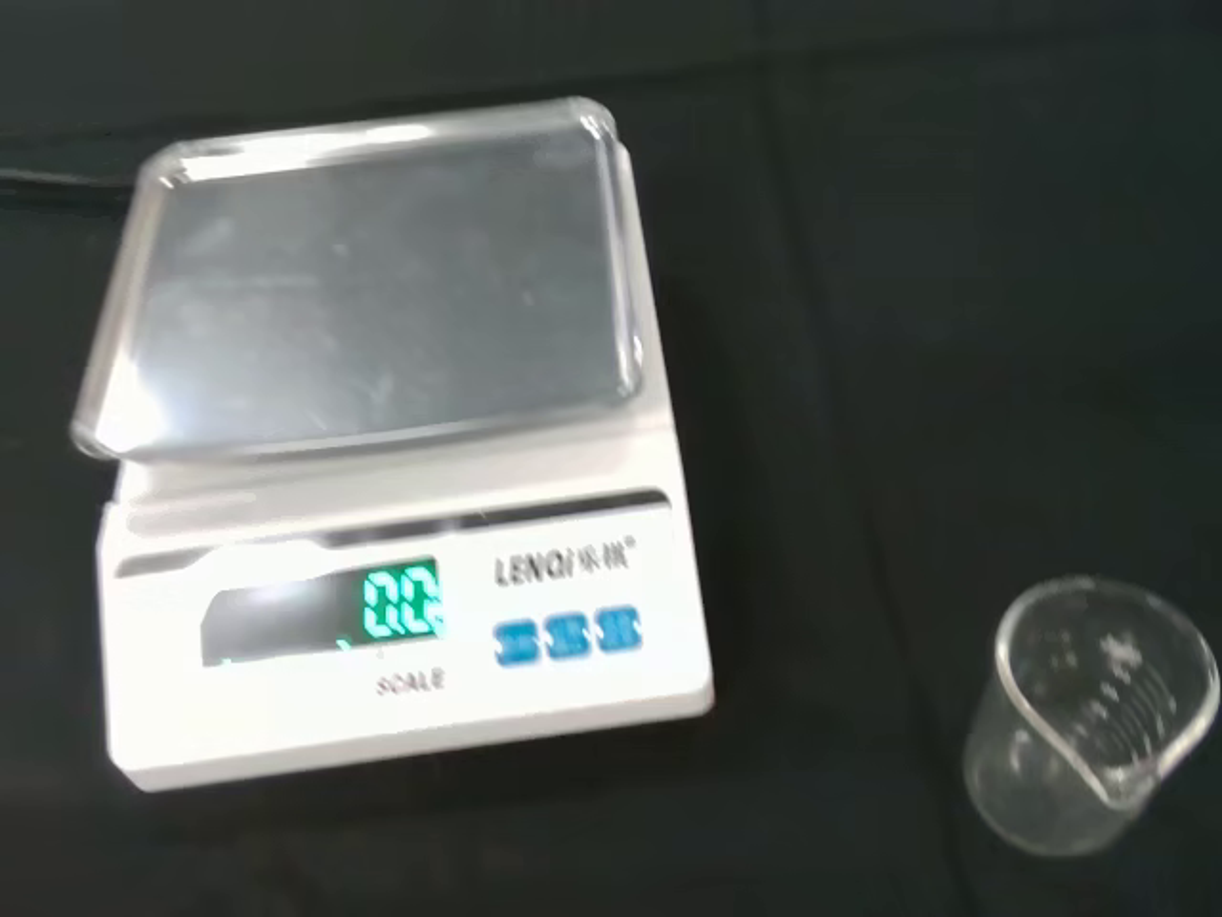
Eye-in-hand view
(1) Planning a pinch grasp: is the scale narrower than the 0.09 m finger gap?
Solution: No.
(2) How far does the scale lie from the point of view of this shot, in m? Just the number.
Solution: 0.374
